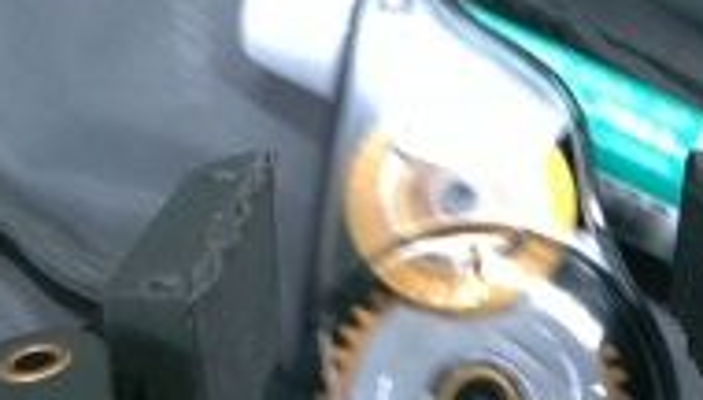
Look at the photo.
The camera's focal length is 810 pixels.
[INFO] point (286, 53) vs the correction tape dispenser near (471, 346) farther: point (286, 53)
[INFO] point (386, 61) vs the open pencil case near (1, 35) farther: the open pencil case near (1, 35)
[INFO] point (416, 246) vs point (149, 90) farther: point (149, 90)
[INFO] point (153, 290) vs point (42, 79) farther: point (42, 79)
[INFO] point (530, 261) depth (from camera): 8.7 cm
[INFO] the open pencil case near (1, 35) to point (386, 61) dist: 8.7 cm
